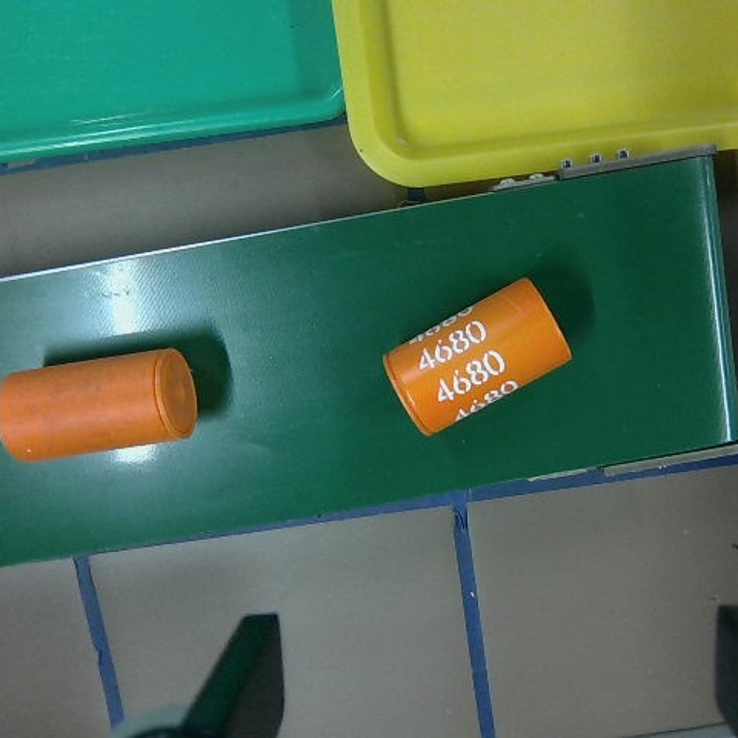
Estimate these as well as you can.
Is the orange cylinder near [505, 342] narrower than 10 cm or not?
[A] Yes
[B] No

[A] Yes

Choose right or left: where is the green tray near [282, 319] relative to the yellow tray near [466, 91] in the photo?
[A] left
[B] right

[A] left

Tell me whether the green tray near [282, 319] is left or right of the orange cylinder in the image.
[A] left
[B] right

[A] left

